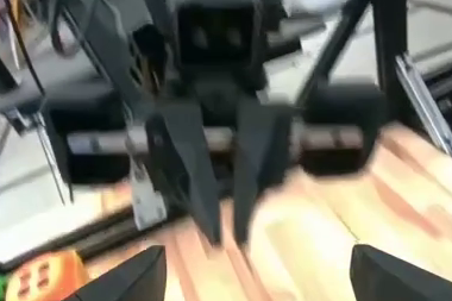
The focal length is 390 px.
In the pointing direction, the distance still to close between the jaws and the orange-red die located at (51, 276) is 30 cm.
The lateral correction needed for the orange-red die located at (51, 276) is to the left.
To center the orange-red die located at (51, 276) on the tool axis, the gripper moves 22 cm left and 20 cm down.
